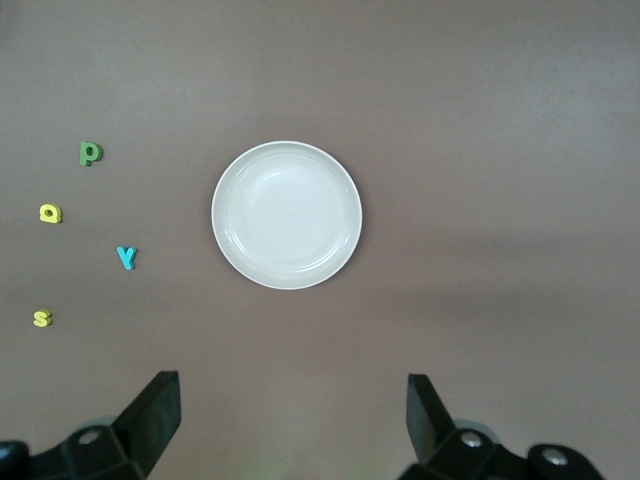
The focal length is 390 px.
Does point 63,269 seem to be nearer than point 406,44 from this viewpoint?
No

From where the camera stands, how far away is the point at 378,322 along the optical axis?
22.29 inches

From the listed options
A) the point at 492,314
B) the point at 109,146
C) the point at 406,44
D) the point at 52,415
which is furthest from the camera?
the point at 52,415

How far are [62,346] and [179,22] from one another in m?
0.502

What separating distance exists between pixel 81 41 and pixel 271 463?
0.673 meters

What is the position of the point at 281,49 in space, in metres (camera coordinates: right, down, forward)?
(-0.052, -0.242, 0.485)

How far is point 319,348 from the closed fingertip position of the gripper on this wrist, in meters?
0.427

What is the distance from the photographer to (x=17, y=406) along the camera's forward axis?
0.618 m

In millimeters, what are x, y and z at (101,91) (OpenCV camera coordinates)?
(-290, -197, 502)

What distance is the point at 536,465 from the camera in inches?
3.70

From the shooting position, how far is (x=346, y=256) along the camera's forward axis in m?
0.524

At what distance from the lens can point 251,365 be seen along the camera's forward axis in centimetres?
58.9

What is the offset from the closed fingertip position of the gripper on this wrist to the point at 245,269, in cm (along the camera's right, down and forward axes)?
(-9.6, -2.1, 37.1)

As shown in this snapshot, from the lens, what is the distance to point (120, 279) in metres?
0.563

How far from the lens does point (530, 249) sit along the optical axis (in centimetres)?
53.5

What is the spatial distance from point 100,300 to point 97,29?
0.370 meters

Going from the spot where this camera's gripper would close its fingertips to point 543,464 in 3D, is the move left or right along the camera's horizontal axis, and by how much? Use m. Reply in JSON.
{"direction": "right", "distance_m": 0.065}

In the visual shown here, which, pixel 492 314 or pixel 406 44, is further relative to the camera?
pixel 492 314

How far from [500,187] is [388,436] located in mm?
415

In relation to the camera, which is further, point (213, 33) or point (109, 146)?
point (109, 146)

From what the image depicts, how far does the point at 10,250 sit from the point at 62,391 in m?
0.235

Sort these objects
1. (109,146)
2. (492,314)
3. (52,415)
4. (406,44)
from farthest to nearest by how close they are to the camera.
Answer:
(52,415)
(492,314)
(109,146)
(406,44)

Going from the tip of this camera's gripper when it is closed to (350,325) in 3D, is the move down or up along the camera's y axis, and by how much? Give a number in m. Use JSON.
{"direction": "down", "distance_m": 0.063}

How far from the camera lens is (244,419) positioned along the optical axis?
2.008 ft

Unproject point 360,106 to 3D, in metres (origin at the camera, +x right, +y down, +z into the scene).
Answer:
(0.049, -0.174, 0.498)

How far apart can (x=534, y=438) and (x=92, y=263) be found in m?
0.724

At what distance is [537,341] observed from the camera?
0.565 m
